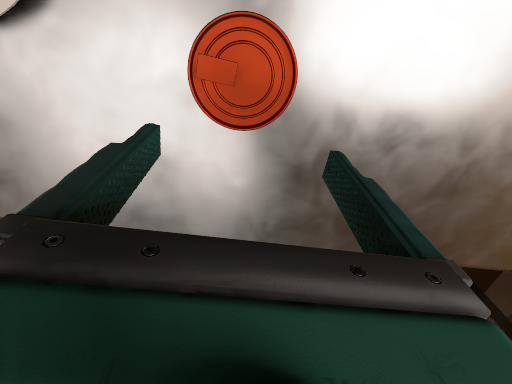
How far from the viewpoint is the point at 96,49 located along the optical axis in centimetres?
25.6

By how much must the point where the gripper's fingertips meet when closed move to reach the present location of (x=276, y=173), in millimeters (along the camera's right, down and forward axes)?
(33, 8, 124)

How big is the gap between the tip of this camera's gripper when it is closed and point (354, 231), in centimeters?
9.9

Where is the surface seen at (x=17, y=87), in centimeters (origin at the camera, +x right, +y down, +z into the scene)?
(-24.3, -10.7, 27.0)

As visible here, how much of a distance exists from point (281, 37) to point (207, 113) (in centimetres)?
6.4

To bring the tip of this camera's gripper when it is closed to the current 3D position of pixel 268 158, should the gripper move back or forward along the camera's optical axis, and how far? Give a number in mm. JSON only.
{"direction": "forward", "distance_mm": 114}

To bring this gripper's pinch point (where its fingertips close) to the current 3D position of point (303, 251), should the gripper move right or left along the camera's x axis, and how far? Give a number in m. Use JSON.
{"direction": "right", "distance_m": 0.022}

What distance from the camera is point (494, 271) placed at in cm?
172.2

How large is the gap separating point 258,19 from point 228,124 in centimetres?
6.3

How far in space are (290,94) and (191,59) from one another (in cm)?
6.4

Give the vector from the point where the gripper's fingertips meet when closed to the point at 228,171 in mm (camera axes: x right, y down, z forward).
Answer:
(-26, 6, 120)

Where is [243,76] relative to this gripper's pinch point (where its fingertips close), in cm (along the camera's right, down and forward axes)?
(0.0, -4.2, -4.0)

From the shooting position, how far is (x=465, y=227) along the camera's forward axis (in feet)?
1.262

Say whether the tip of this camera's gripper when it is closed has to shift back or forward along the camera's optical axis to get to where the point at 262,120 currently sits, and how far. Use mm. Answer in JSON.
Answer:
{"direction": "back", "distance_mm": 26}

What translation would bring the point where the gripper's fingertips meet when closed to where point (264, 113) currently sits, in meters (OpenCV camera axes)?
(0.013, -0.022, -0.028)

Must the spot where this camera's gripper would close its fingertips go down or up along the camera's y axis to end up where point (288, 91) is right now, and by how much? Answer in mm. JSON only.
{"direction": "up", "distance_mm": 34}

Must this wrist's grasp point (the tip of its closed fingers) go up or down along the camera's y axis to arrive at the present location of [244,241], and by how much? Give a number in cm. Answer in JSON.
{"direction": "down", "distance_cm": 4.6}

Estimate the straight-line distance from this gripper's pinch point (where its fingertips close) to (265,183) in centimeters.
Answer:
13.3

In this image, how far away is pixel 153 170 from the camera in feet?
1.055

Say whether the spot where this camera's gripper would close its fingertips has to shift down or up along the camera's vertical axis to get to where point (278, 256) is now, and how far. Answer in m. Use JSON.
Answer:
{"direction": "down", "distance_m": 0.049}
